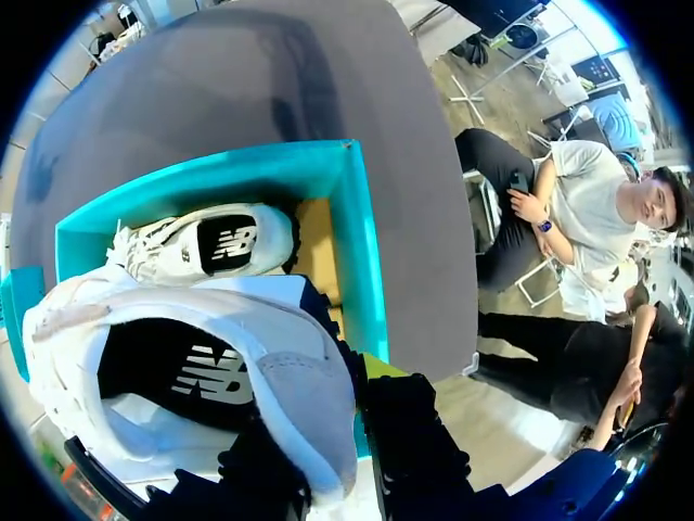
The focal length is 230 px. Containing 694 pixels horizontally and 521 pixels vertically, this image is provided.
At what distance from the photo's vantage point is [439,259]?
1.108ft

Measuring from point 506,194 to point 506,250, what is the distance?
222 millimetres

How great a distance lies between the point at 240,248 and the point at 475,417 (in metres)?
2.05

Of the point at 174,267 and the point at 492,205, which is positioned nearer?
the point at 174,267

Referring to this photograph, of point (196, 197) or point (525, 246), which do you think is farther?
point (525, 246)

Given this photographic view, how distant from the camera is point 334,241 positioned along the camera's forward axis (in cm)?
28.9

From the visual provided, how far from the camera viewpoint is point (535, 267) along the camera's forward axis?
1.38m

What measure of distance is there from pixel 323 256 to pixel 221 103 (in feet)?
0.99

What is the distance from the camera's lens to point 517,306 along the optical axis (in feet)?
4.52

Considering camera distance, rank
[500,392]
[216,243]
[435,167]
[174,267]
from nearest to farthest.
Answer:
1. [174,267]
2. [216,243]
3. [435,167]
4. [500,392]

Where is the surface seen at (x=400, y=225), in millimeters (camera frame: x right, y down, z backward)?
(80, -59, -322)

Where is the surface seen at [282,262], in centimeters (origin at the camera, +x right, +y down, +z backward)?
(-5.9, -0.4, -21.1)

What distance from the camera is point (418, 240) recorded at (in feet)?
1.08

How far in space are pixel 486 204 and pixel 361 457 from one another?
1.51 metres

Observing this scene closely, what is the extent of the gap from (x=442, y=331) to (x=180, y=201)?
415 millimetres

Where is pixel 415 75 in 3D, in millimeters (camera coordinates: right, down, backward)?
(140, -377, -321)

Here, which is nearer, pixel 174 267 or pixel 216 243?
pixel 174 267

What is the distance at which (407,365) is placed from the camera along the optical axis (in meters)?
0.33

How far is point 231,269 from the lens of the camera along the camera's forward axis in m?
0.23

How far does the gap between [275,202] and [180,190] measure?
0.427 feet

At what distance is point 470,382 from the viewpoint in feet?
4.29

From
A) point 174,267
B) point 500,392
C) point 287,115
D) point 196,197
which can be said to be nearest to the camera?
point 174,267

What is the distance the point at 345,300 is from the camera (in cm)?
27.3
